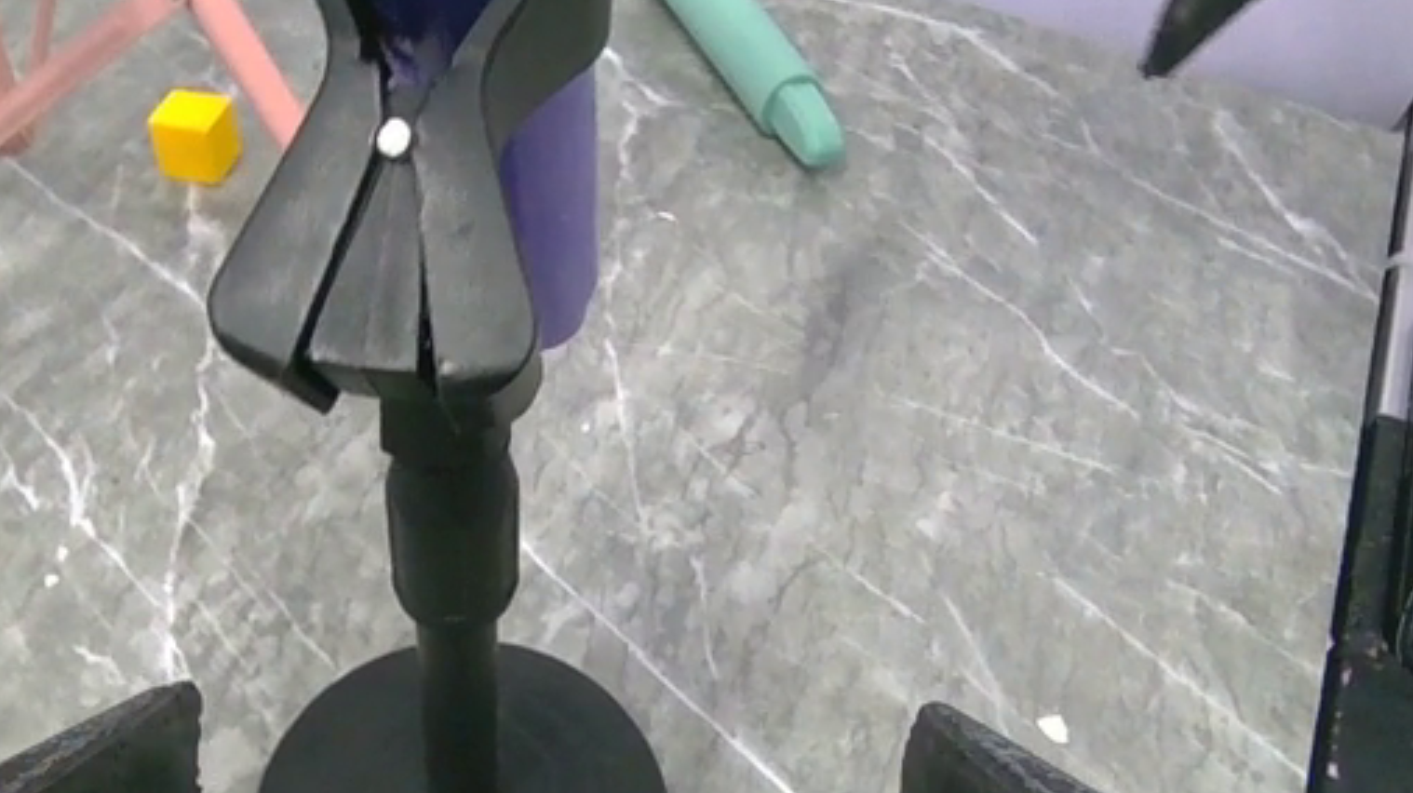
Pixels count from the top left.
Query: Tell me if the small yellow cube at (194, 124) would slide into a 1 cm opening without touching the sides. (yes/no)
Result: No.
